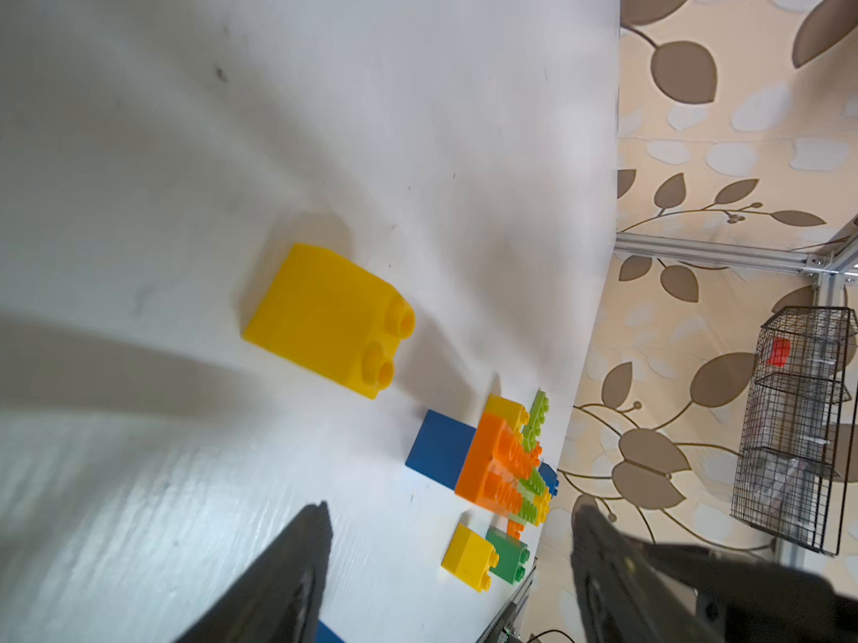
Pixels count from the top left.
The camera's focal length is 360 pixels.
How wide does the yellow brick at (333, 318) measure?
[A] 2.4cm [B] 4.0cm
B
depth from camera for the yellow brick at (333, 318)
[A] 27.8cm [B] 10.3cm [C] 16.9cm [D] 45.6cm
B
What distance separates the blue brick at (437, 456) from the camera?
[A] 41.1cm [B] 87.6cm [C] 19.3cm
C
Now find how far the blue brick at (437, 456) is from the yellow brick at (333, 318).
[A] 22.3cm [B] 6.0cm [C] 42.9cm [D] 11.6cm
D
